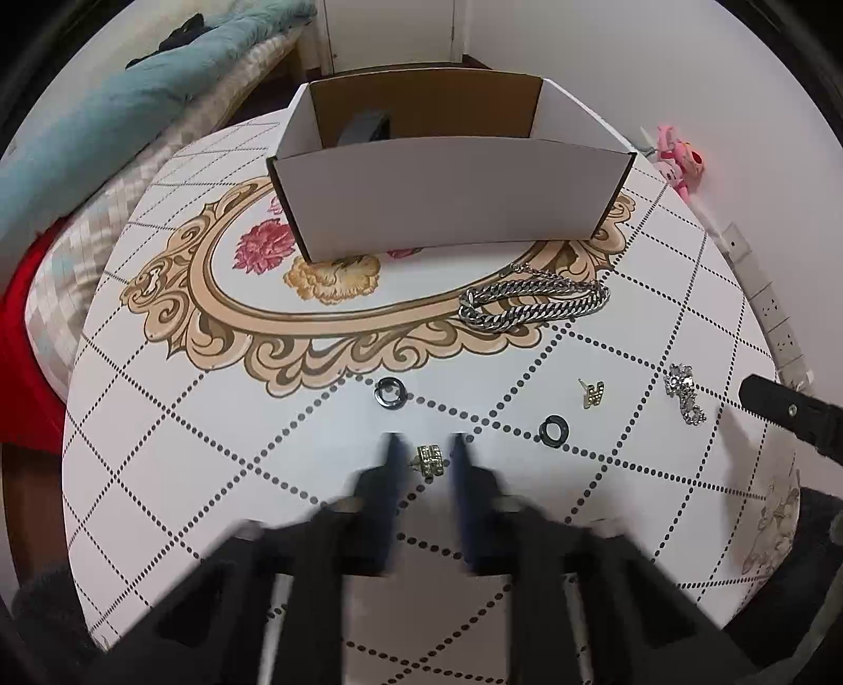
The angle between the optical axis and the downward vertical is 26°.
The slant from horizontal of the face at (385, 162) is 89°.
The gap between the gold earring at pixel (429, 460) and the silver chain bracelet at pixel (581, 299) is 6 centimeters.
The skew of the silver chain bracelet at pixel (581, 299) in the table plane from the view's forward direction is 76°.
